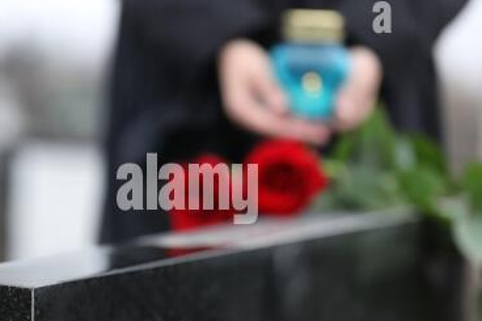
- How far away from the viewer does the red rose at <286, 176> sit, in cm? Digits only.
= 136.5
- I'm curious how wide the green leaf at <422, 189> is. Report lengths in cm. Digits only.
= 5.2
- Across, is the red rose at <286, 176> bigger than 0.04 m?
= yes
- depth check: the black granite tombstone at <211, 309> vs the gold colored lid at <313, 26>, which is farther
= gold colored lid
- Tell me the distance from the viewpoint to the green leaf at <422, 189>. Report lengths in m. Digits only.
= 1.431
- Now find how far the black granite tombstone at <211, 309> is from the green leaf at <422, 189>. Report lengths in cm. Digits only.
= 43.8
